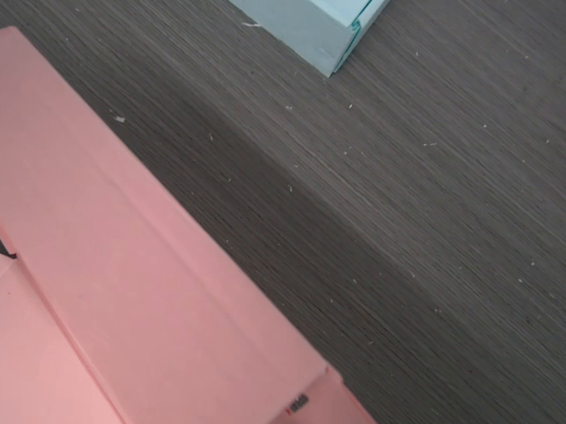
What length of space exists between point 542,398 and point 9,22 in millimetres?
416

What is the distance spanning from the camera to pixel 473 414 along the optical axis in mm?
242

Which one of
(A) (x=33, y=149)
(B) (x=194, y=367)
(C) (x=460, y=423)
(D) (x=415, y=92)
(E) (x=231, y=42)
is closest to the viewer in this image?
(B) (x=194, y=367)

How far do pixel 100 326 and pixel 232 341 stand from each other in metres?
0.029

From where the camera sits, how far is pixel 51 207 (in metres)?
0.084

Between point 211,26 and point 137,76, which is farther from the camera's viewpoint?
point 211,26

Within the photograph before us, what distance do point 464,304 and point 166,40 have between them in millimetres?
257

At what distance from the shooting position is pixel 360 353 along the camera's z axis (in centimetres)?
23.5

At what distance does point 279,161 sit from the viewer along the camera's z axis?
25.6cm

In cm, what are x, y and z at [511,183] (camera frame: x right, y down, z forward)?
(14.8, -1.5, 28.9)

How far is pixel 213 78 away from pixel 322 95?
0.075 meters

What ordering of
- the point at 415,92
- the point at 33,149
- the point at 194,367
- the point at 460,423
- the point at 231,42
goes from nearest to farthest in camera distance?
1. the point at 194,367
2. the point at 33,149
3. the point at 460,423
4. the point at 231,42
5. the point at 415,92

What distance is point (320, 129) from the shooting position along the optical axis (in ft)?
0.881

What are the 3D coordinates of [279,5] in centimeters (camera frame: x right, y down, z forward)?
(-0.6, -12.2, 25.7)

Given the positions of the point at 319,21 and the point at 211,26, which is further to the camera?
the point at 211,26

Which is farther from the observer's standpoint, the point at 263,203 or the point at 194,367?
the point at 263,203

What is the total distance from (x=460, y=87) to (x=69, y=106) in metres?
0.270

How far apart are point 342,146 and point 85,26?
7.58 inches

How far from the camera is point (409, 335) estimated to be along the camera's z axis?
24.5cm

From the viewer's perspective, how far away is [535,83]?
314 millimetres

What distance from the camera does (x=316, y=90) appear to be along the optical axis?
275mm

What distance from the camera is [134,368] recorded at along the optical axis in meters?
0.069

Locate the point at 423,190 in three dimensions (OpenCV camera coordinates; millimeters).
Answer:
(89, -11, 273)
